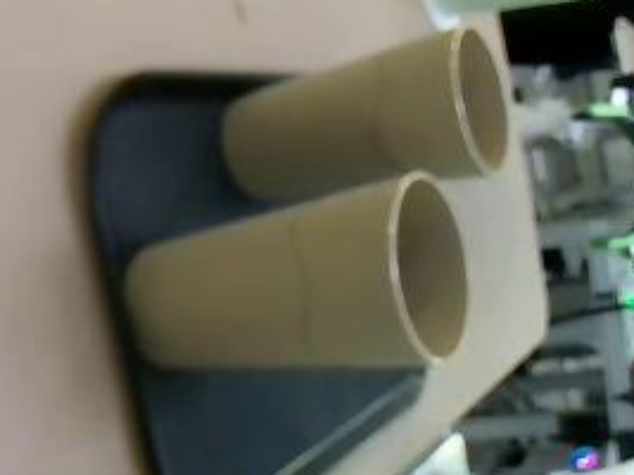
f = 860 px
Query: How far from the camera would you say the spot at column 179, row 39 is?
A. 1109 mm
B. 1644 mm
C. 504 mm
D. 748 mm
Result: C. 504 mm
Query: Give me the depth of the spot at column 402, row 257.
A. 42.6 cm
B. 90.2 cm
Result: A. 42.6 cm
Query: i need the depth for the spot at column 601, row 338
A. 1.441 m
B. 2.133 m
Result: B. 2.133 m
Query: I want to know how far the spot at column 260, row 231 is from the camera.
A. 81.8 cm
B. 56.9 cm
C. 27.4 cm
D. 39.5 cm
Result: D. 39.5 cm
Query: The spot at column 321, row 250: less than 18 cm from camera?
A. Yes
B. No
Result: B. No
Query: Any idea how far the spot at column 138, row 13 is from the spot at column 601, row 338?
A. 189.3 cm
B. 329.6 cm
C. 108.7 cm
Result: A. 189.3 cm
